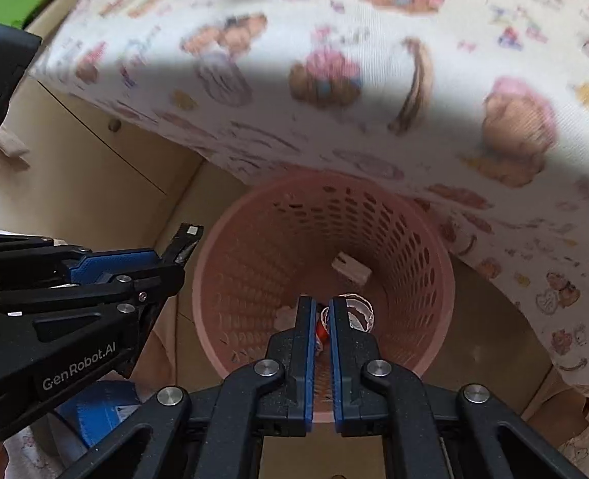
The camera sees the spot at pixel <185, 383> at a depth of 480mm.
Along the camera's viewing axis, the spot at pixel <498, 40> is 73mm out.
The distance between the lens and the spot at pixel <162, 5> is 129mm.
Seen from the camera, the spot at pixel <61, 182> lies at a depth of 333mm.
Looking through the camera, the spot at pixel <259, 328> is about 387mm away.
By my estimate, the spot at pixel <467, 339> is 401mm from the camera.
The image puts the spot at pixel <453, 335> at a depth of 408mm.
